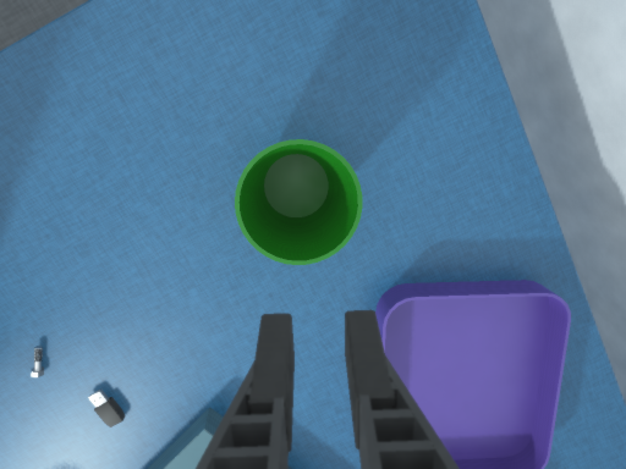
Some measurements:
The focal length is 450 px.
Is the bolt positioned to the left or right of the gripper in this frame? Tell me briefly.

Left, that's it.

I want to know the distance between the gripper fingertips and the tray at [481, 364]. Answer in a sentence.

It measures 13.9 inches.

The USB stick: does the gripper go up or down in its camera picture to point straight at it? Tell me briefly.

Down, in its own frame.

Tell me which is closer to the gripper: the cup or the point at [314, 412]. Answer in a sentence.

The cup is the closer one.

